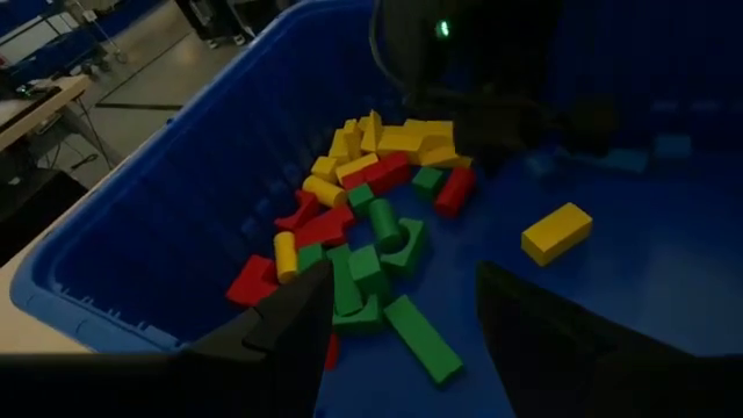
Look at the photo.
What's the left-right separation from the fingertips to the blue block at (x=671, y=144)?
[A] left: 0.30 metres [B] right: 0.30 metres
[B] right: 0.30 metres
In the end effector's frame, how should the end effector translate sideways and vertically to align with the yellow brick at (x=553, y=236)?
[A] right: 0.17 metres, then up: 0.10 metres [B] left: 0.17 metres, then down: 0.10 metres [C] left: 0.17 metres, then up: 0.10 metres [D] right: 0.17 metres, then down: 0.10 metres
[D] right: 0.17 metres, then down: 0.10 metres
